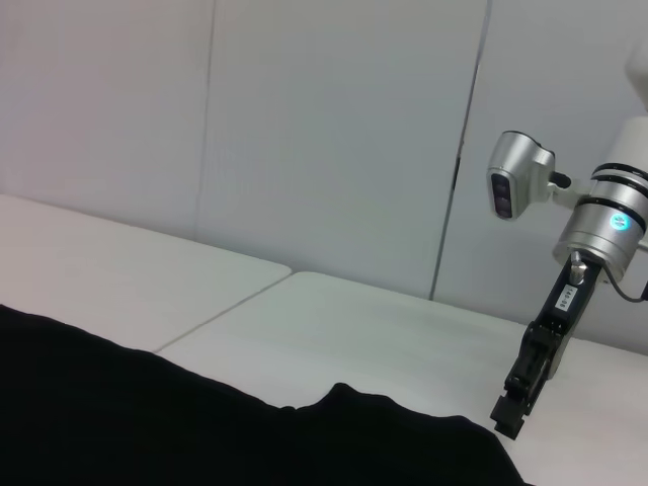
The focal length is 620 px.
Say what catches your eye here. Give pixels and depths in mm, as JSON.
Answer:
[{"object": "pale grey wall", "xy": [303, 133], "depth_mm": 885}]

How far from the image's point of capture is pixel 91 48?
98.4 centimetres

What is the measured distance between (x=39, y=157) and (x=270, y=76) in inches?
17.81

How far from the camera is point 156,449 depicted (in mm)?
438

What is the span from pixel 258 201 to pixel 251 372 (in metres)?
0.40

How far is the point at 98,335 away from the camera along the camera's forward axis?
60.8 cm

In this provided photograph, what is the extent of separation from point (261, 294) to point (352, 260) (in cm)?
17.1

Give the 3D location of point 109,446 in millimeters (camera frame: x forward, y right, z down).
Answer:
(434, -144, 139)

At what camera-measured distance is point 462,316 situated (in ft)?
2.64

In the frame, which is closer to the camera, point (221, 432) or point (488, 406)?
point (221, 432)

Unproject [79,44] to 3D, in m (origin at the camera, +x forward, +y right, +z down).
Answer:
(0.991, -0.378, -0.322)

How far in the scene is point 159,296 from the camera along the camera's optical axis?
0.73m

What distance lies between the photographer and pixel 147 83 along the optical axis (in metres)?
0.96

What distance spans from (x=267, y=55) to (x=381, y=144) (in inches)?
8.23

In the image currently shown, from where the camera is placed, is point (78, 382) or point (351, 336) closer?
point (78, 382)

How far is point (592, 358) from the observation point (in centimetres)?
72.0

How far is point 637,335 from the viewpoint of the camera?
0.77 metres
